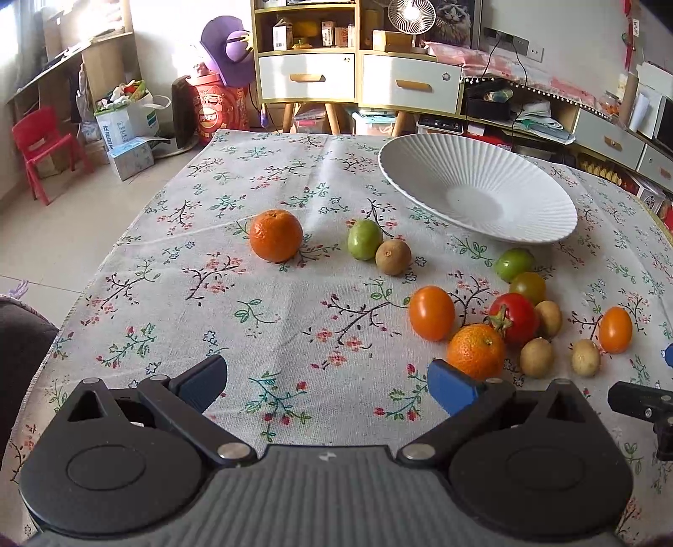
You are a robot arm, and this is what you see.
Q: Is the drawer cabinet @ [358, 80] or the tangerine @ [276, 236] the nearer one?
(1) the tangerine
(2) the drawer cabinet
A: 1
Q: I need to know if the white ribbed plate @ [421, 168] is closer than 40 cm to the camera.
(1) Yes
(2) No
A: 1
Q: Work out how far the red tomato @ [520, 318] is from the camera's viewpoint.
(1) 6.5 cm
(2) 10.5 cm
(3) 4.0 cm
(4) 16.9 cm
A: 4
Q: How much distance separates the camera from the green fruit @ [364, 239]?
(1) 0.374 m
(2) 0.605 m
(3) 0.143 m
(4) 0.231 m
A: 4
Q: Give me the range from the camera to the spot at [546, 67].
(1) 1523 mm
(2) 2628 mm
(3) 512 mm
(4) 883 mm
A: 4
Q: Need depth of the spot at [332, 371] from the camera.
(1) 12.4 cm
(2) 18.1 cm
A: 2
